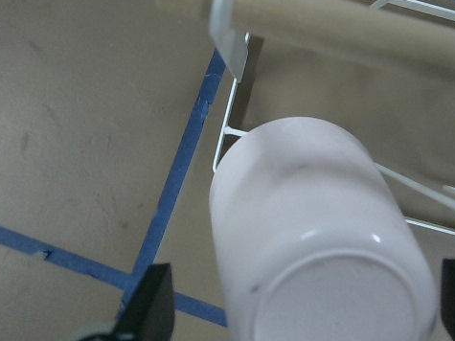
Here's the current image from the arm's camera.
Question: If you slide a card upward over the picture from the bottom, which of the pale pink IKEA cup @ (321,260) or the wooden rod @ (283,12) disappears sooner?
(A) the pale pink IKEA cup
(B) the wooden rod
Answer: A

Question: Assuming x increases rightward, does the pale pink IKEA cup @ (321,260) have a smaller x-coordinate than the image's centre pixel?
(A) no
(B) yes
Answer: A

